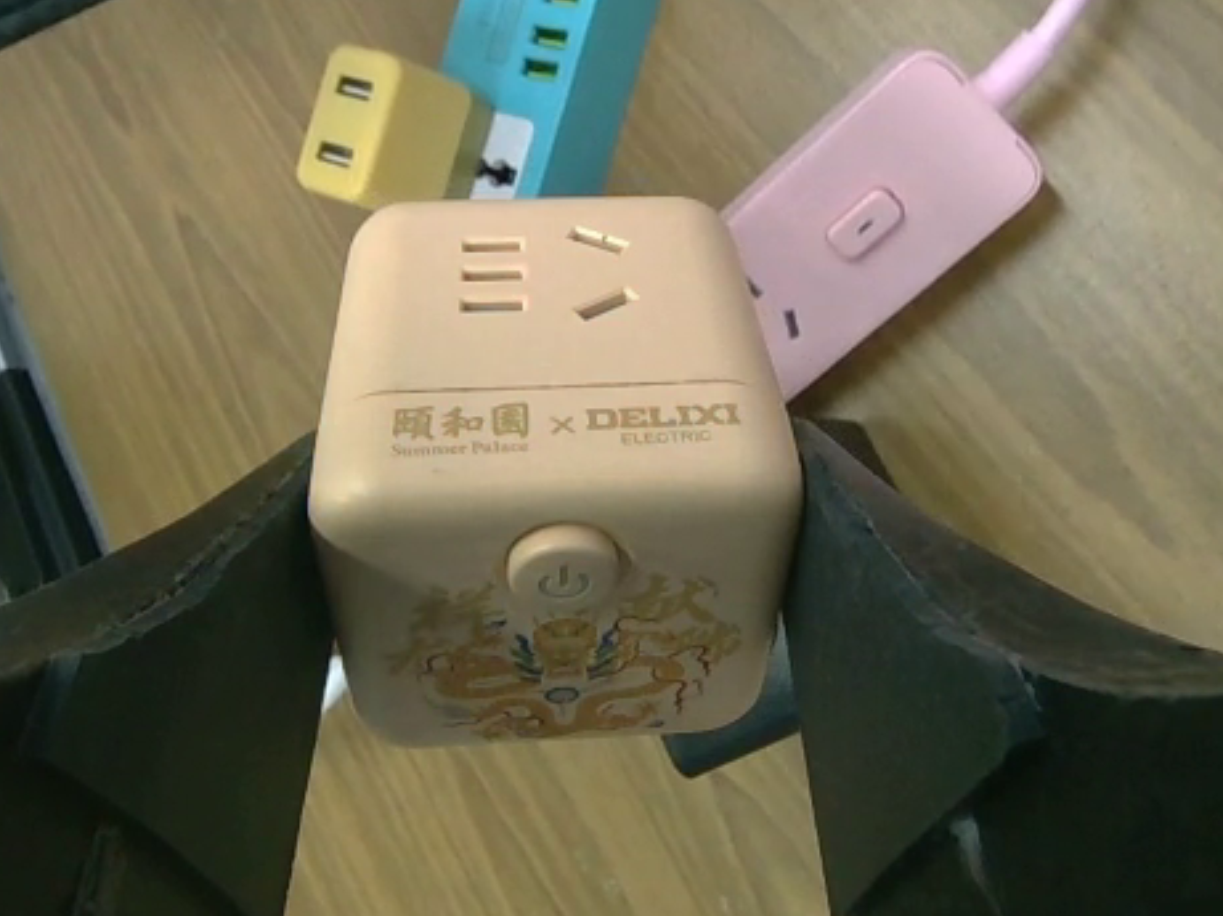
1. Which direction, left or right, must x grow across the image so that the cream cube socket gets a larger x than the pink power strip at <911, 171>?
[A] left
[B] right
[A] left
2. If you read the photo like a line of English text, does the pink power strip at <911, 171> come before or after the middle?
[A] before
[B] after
[B] after
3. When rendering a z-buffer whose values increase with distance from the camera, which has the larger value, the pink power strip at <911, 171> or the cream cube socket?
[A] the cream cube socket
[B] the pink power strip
[B] the pink power strip
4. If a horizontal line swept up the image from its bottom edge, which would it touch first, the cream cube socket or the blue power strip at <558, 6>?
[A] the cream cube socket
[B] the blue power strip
[A] the cream cube socket
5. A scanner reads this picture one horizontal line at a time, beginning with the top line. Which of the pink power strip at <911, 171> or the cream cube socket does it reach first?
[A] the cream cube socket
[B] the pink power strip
[B] the pink power strip
